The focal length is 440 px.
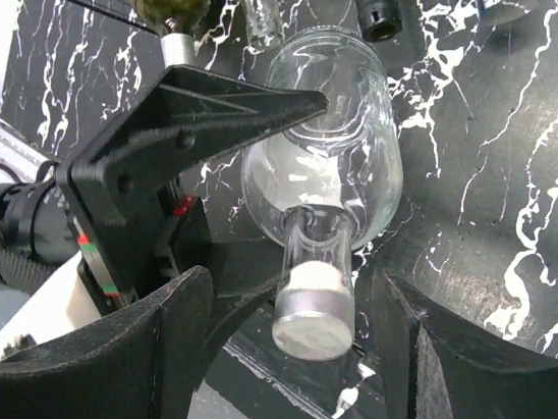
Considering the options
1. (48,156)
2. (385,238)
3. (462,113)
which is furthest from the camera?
(48,156)

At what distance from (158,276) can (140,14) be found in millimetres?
285

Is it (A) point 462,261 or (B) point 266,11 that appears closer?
(A) point 462,261

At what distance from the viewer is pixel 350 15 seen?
0.369 meters

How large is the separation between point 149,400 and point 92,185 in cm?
8.7

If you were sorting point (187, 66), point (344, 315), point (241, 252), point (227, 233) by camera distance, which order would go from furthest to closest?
point (227, 233)
point (241, 252)
point (187, 66)
point (344, 315)

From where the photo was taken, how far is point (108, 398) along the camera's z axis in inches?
2.94

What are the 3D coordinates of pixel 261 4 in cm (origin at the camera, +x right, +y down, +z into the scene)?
(-1.3, -16.3, 35.8)

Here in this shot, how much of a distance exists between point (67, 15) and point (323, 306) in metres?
0.578

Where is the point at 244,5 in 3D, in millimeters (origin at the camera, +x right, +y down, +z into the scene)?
(-27, -164, 364)

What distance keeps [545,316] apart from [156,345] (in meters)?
0.290

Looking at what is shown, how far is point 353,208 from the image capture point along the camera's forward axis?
0.709 ft

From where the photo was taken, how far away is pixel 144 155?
16.8 centimetres

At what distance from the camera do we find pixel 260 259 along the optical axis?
0.276 m

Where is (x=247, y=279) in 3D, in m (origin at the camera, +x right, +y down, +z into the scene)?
(-0.018, 0.042, 0.263)

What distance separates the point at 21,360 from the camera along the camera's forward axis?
7.5 cm

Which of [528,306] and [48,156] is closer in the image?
[528,306]

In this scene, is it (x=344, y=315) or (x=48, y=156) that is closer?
(x=344, y=315)

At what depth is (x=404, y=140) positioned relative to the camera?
1.133 ft

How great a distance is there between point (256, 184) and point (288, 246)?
0.044 meters

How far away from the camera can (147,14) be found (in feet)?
1.346

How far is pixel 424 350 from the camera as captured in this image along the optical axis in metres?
0.085

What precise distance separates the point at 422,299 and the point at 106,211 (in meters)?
0.114
